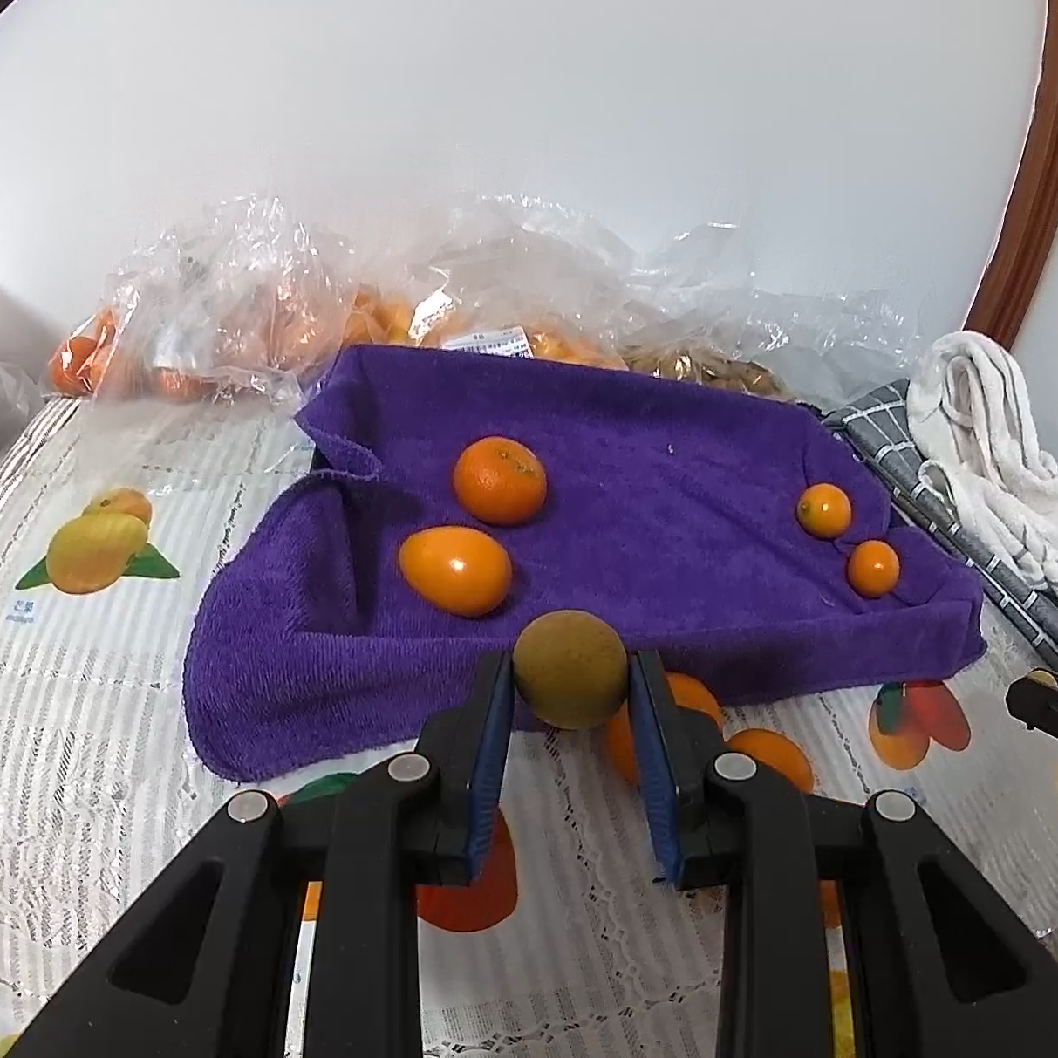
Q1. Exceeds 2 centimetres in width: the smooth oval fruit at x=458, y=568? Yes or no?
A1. Yes

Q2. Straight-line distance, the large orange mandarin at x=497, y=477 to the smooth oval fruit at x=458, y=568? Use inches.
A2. 2.2 inches

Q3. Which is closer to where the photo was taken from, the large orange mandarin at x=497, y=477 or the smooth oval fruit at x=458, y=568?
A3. The smooth oval fruit

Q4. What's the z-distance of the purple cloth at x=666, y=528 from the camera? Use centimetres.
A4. 27.0 centimetres

